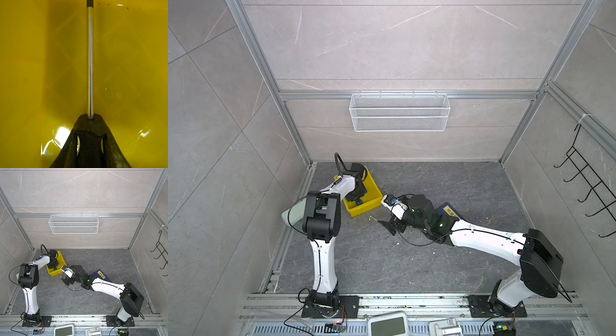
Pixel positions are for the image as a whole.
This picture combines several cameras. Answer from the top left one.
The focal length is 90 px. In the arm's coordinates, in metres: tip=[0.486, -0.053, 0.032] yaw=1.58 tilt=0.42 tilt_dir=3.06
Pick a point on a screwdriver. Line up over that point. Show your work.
Screwdriver: at (90, 58)
Going straight down, the gripper lands at: (90, 135)
Error right in the image ≈ 0.000 m
Error up in the image ≈ 0.070 m
Image right, in the arm's axes = (cos(yaw), sin(yaw)) = (cos(1.58), sin(1.58)) = (-0.009, 1.000)
Image up, in the arm's axes = (-sin(yaw), cos(yaw)) = (-1.000, -0.009)
Move = error right × image right + error up × image up = 0.000 × (-0.009, 1.000) + 0.070 × (-1.000, -0.009) = (-0.070, -0.001) m
New position = tip + move = (0.486, -0.053) + (-0.070, -0.001) = (0.416, -0.054) m
Length of the move = √((-0.070)² + (-0.001)²) = 0.070 m
Lined up already (within 0.02 m)? 0.070 ≥ 0.02, so no
